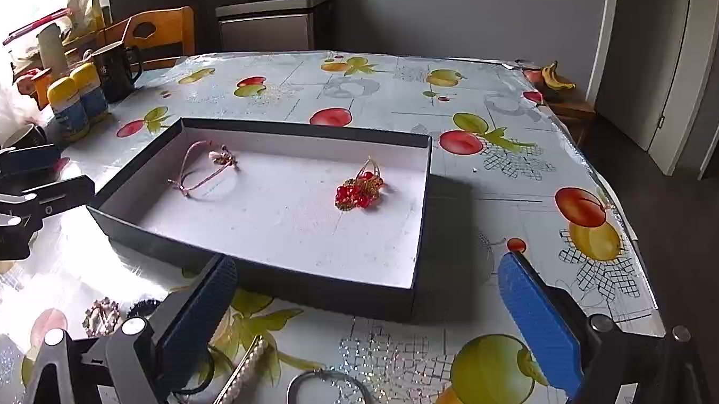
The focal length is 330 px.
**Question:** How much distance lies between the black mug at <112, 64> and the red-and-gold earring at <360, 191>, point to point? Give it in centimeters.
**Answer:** 60.0 centimeters

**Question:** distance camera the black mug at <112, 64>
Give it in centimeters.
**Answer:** 49.7 centimeters

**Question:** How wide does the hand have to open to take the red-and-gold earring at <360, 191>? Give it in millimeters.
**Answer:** 31 millimeters

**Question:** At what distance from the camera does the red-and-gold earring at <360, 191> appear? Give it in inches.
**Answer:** 11.2 inches

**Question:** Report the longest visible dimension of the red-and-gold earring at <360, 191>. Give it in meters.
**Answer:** 0.048 meters

